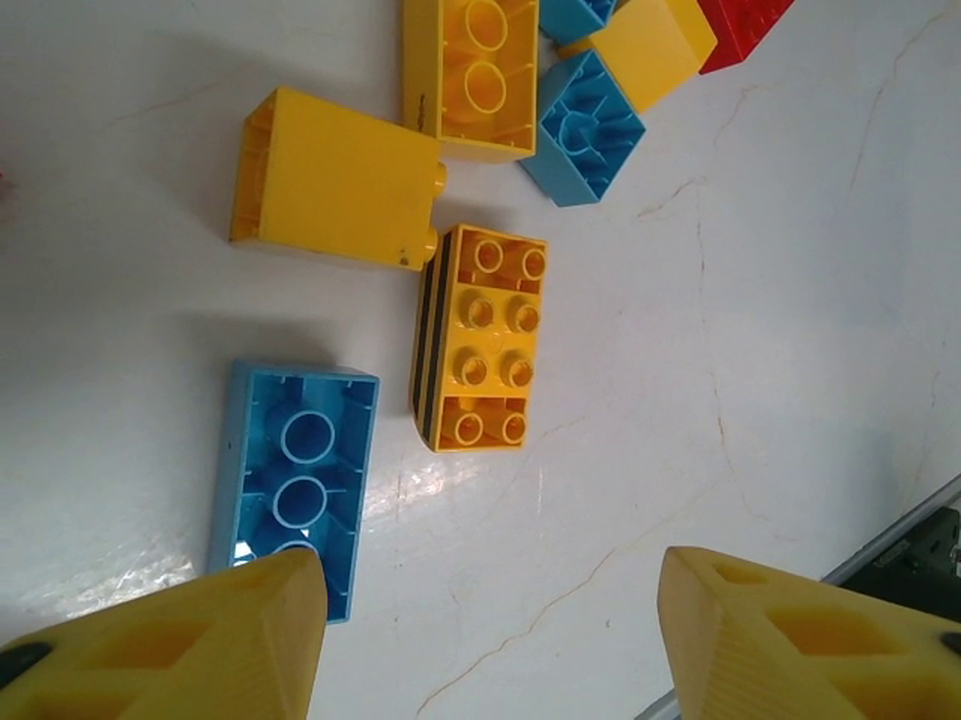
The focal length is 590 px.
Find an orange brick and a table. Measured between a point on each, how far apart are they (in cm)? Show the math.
Orange brick: at (481, 338), depth ~ 16.8 cm
Table: at (751, 375), depth ~ 27.8 cm
Gap across the image ~ 12.8 cm
Depth gap = 27.8 - 16.8 = 11.0 cm
Total distance = sqrt(gap across the image**2 + depth gap**2) = sqrt(12.8**2 + 11.0**2) = 16.9 cm
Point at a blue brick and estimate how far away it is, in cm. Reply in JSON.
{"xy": [293, 480], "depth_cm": 14.0}
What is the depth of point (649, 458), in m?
0.24
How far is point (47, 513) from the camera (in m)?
0.13
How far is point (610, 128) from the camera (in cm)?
18.8
